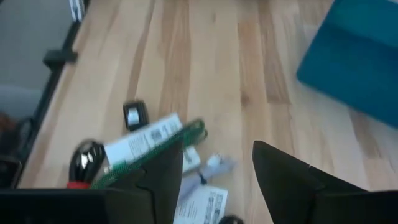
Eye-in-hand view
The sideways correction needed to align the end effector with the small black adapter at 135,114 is ten centimetres to the left.
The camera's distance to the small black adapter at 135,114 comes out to twenty-nine centimetres.
